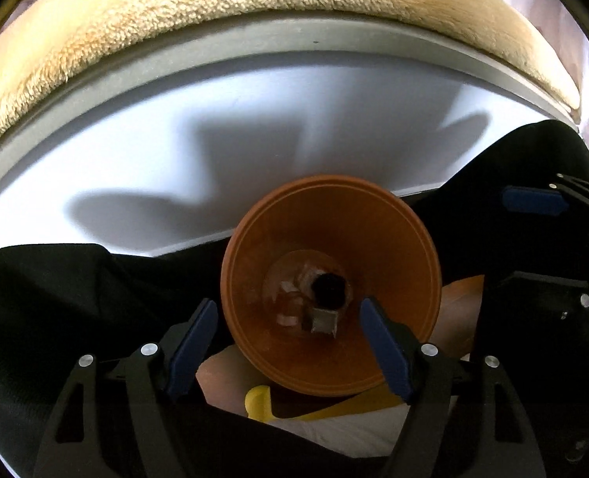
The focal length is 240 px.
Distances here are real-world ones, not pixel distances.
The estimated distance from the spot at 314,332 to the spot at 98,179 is 38.6 centimeters.
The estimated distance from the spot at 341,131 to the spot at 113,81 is 20.1 centimeters.
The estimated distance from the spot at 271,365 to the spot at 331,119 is 23.5 centimeters.
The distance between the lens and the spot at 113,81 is 7.2 centimeters.
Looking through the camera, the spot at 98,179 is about 16.0 centimeters away.
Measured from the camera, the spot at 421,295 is 25.7 centimeters away.
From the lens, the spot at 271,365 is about 20.5 centimeters away.
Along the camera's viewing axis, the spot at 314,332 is 39.7 centimeters out.
